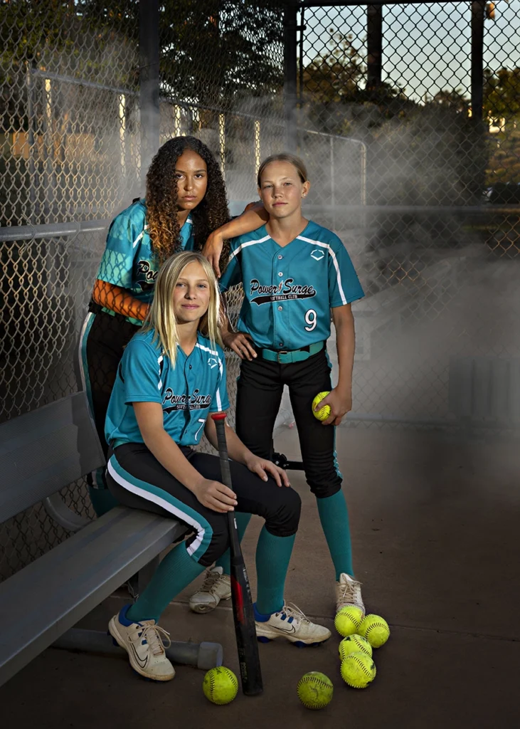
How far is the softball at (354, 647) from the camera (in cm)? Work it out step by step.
Opposite edges: (338, 647), (371, 647)
Real size ≈ 11.5 cm
Size in the image = 371 - 338 = 33 px
Focal length ≈ 870 px
Distance = focal length * real size / size in the image = 870 * 11.5 / 33 = 303.2 cm
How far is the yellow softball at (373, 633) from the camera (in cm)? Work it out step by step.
Opposite edges: (362, 619), (386, 641)
Real size ≈ 12.1 cm
Size in the image = sqrt((386 - 362)^2 + (641 - 619)^2) = 33 px
Distance = focal length * real size / size in the image = 870 * 12.1 / 33 = 319.0 cm
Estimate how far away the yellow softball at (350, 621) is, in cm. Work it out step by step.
Opposite edges: (348, 605), (348, 636)
Real size ≈ 11.4 cm
Size in the image = 636 - 605 = 31 px
Distance = focal length * real size / size in the image = 870 * 11.4 / 31 = 319.9 cm
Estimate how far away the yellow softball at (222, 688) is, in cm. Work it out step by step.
Opposite edges: (220, 666), (220, 705)
Real size ≈ 12.4 cm
Size in the image = 705 - 666 = 39 px
Distance = focal length * real size / size in the image = 870 * 12.4 / 39 = 276.6 cm
